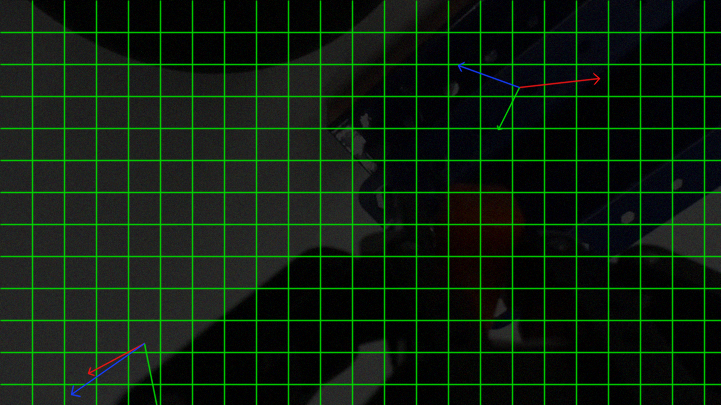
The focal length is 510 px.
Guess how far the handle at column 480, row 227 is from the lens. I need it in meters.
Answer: Roughly 0.135 metres.
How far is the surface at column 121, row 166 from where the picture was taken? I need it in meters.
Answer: The surface at column 121, row 166 sits about 0.299 metres away.
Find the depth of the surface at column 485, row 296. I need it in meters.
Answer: 0.145 metres or so.
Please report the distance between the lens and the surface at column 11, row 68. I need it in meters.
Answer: Around 0.275 metres.
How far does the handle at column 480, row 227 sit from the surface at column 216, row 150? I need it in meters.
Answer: Roughly 0.201 metres in a straight line.
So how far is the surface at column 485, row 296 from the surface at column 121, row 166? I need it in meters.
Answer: Straight line: 0.236 metres.
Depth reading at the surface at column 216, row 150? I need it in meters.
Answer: The depth is 0.296 metres.
